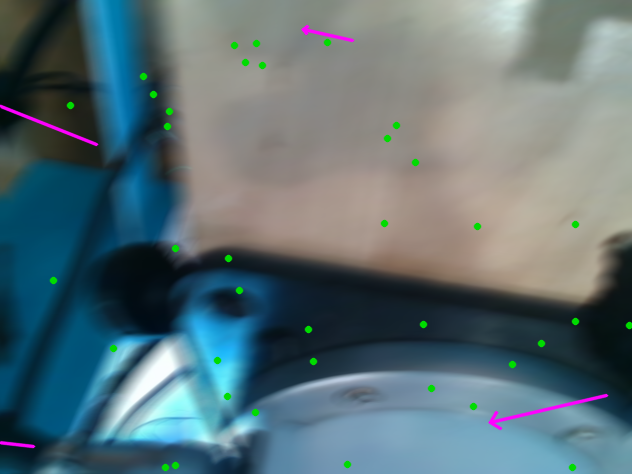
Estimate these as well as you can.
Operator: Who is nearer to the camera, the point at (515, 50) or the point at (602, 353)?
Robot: the point at (515, 50)
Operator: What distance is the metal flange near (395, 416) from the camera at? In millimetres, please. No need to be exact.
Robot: about 138 millimetres
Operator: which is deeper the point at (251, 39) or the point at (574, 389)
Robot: the point at (574, 389)
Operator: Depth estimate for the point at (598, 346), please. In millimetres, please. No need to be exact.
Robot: about 131 millimetres
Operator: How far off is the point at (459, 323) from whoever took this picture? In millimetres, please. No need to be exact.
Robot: about 138 millimetres
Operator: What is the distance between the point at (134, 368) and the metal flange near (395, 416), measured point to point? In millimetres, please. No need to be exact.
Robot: about 128 millimetres
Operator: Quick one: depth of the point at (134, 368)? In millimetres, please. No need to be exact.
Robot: about 231 millimetres
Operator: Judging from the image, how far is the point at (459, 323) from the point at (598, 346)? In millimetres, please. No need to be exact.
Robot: about 29 millimetres
